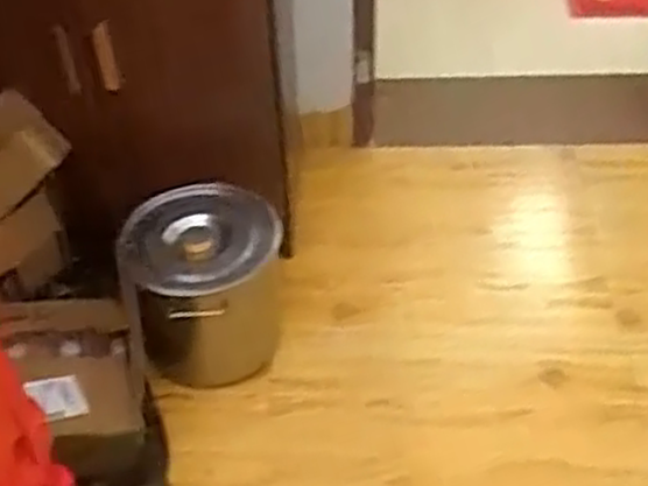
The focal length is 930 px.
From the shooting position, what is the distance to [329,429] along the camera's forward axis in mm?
1583

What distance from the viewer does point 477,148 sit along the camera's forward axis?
216.3 centimetres

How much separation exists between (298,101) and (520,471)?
96.9 centimetres

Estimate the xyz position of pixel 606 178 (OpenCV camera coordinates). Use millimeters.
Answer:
(607, -137, 2116)

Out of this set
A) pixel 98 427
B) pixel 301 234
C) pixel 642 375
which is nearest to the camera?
pixel 98 427

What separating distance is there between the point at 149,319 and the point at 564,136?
117.1 cm

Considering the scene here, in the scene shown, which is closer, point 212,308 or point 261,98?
point 212,308

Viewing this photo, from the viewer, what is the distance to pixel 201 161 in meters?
1.709

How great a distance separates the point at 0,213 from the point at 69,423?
436 millimetres

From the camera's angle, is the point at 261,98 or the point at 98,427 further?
the point at 261,98

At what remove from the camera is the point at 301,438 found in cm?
156.5

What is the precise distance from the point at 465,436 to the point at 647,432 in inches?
11.05

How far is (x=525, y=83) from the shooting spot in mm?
2366

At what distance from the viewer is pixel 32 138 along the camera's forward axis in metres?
1.557

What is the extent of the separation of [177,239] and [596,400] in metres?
0.745

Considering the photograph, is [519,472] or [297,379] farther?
[297,379]

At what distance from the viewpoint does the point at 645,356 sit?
5.563ft

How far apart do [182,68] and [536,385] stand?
0.810m

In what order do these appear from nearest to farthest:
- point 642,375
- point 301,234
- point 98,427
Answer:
1. point 98,427
2. point 642,375
3. point 301,234

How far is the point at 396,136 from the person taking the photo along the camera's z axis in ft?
7.107

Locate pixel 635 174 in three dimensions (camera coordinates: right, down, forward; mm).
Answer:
(667, -147, 2115)

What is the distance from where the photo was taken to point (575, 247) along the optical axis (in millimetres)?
1917

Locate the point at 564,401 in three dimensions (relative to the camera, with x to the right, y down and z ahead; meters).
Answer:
(0.395, 0.264, 1.589)
